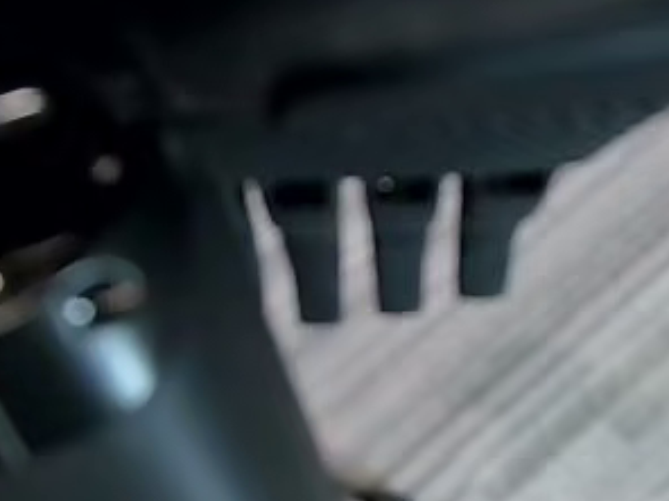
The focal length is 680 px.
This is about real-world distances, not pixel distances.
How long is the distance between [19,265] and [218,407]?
0.067 ft

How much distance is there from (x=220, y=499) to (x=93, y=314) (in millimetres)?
21

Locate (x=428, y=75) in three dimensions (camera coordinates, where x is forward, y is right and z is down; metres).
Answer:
(0.054, 0.008, -0.014)

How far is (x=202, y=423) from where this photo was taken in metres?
0.061

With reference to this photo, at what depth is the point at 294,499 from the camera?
0.236 feet

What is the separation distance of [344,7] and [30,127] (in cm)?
3.0

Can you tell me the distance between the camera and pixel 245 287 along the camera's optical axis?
7.0 cm

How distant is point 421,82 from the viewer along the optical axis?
0.055 metres

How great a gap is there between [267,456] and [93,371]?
0.84 inches

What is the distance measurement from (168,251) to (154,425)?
15mm

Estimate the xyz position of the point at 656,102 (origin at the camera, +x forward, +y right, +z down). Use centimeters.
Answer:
(6.0, 2.9, -1.3)

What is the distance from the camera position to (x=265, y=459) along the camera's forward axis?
0.224ft

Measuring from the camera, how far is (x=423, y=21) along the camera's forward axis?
52 mm

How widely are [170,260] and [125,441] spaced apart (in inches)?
0.61

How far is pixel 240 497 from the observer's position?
65mm

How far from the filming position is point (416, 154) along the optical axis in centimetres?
6.4

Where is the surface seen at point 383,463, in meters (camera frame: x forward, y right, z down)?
(0.516, 0.038, 0.166)

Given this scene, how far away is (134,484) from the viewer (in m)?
0.058
